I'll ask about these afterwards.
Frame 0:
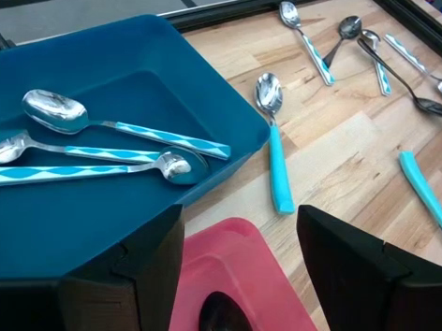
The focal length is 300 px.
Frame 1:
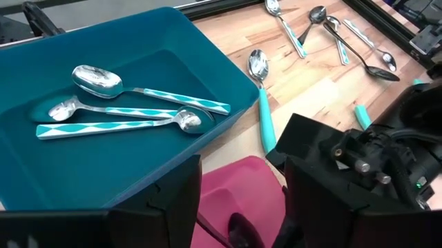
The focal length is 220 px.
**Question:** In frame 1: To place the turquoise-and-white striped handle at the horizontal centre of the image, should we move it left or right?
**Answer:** right

